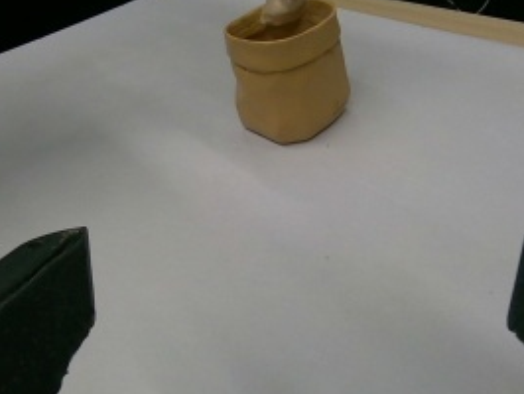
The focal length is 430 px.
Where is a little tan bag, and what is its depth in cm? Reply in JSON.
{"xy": [288, 60], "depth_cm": 26.2}
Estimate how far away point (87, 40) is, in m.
0.53
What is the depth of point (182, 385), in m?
0.19
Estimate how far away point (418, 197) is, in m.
0.25
